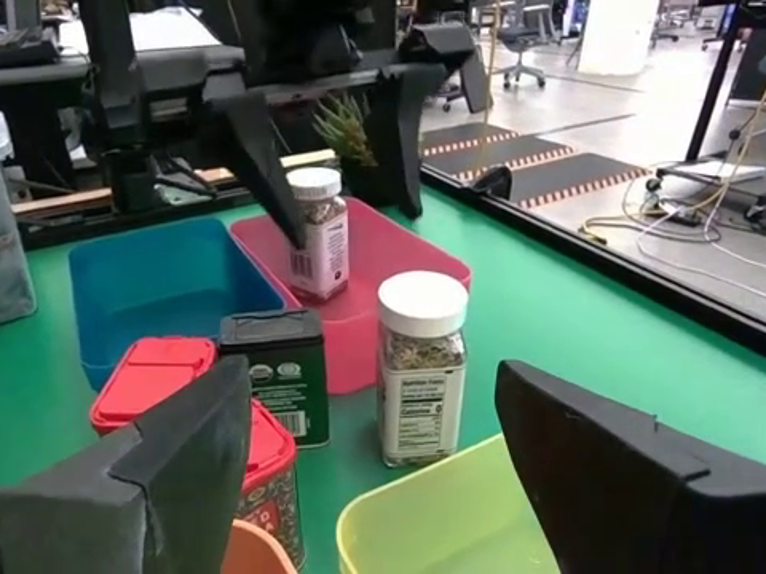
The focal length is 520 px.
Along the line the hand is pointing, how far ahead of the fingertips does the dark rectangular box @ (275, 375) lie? 6.1 in
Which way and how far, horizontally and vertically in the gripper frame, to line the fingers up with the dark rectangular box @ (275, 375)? 1.6 in left, 3.5 in down
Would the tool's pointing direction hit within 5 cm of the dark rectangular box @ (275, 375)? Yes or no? no
